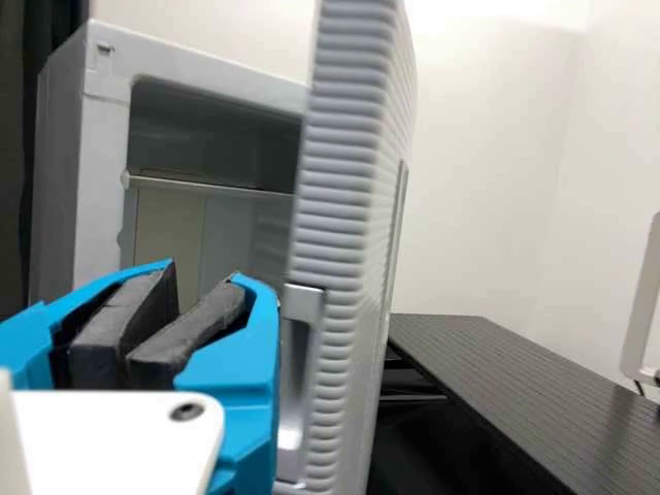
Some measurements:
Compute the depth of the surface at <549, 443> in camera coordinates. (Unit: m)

0.443

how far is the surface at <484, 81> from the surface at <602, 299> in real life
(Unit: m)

0.585

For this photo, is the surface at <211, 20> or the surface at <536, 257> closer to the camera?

surface at <211, 20>

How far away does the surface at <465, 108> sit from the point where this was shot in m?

1.120

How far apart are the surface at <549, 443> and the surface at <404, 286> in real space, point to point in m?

0.698

